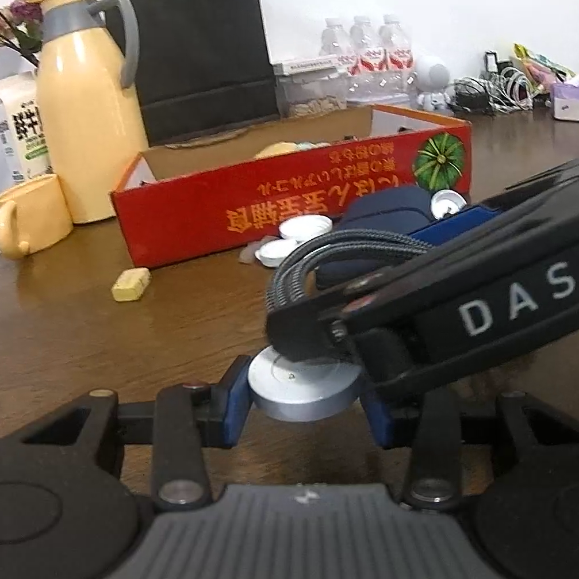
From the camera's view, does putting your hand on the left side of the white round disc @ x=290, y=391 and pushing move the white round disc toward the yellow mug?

no

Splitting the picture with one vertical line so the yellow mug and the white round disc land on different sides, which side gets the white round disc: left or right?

right

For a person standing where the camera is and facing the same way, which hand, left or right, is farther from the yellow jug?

right

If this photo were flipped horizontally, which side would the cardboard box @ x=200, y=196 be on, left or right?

right

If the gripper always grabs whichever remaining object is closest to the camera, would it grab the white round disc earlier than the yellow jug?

yes

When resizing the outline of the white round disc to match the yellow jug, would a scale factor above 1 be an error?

no

